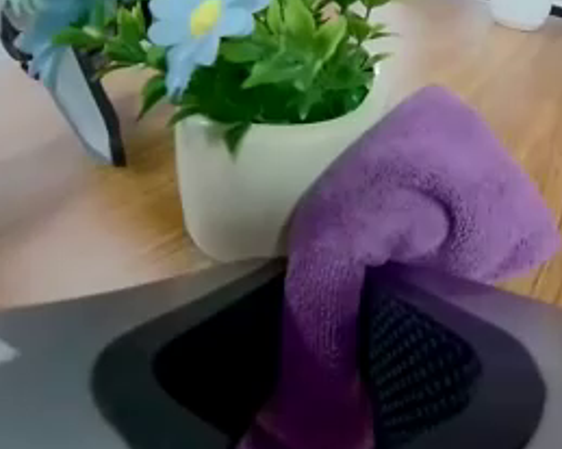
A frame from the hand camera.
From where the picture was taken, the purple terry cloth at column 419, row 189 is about 4 in away.
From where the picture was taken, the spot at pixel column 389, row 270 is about 4 in away.
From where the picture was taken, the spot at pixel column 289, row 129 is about 4 in away.
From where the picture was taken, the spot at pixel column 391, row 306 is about 4 in away.
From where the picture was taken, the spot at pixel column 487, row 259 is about 4 in away.
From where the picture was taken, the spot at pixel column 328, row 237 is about 4 in away.
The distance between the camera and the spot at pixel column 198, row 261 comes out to 7 in.
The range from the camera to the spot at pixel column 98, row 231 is 7 in.
